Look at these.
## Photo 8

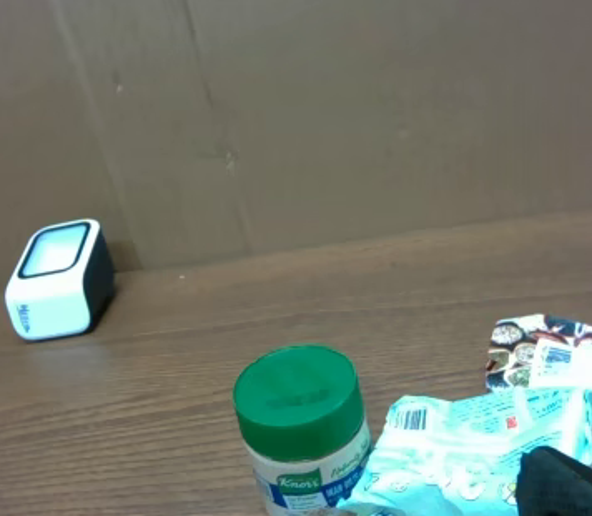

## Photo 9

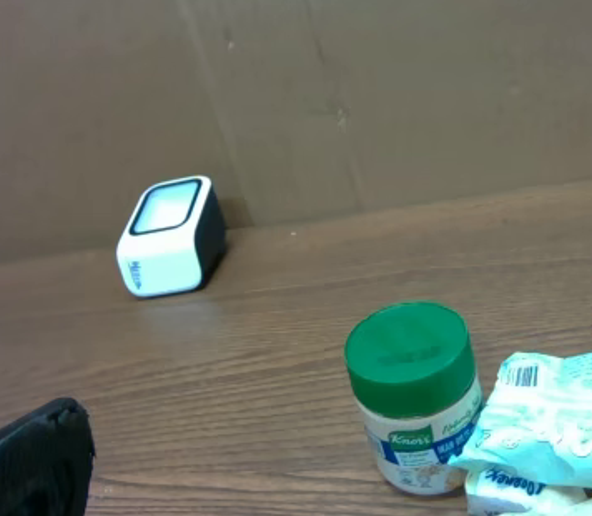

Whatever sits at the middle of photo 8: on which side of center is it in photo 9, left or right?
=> right
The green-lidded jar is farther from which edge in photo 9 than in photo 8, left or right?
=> left
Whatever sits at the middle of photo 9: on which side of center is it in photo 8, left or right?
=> left
